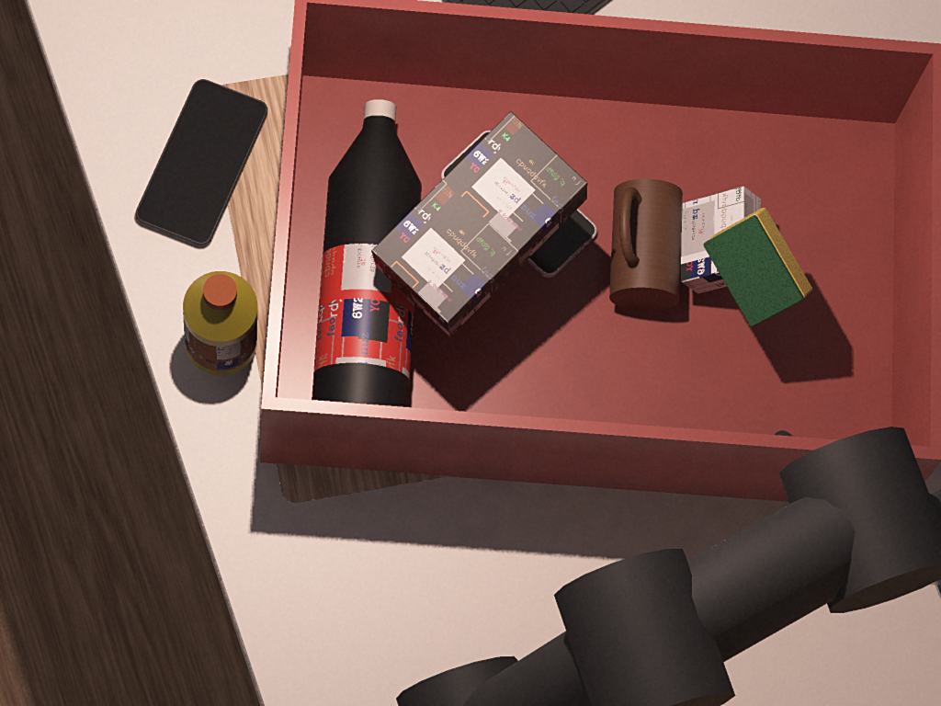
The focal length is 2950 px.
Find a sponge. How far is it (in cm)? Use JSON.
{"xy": [757, 267], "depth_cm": 268.1}
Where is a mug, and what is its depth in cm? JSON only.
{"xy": [646, 244], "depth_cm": 275.2}
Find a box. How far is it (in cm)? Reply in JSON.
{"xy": [480, 223], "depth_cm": 264.2}
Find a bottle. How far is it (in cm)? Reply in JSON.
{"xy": [351, 278], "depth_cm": 269.8}
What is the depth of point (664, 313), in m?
2.801
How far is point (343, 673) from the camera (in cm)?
267.3
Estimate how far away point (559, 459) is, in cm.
266.4
